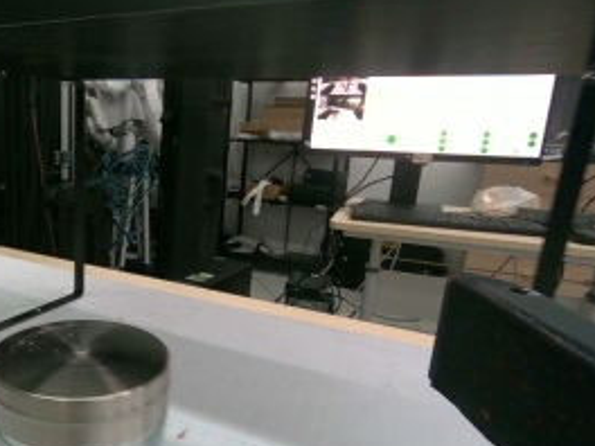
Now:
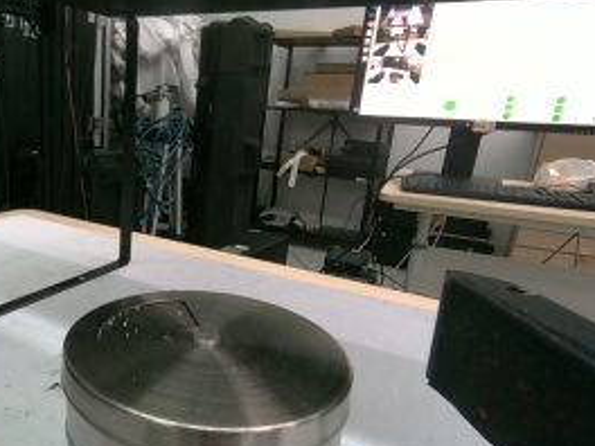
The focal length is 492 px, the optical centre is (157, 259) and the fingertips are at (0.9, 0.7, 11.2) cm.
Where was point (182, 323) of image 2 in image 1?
[66, 342]
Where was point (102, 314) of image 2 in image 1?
[17, 337]
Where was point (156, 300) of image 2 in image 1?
[53, 327]
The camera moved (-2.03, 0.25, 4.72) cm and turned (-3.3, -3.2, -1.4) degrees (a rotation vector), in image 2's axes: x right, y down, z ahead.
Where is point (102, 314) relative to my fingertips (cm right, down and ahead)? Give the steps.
Match in image 1: (17, 337)
Lens distortion: small
With the camera's turn undone = (17, 337) rotated by (3.3, 3.2, 1.4) degrees = (46, 304)
Disparity in x = 46 - 102 = -56 px
Pixels from centre = 46 - 157 = -111 px
Depth = (focal length · move right - pixels from centre · move ahead) / disparity = (492 · (-2.03) - (-111) · 4.72) / (-56) = (-998.76 - (-523.92)) / (-56) = -474.84 / (-56) = 8.5 cm
Right of the camera = (x - centre x) · depth / focal length = (102 - 157) · 8.5 / 492 = -1.0 cm
Down from the camera = (y - centre y) · depth / focal length = (314 - 259) · 8.5 / 492 = 1.0 cm
Offset = (right, down, depth) - fingertips = (-1.0, 1.0, 8.5) - (0.9, 0.7, 11.2) = (-1.9, 0.3, -2.7) cm
Between the fingers? maybe
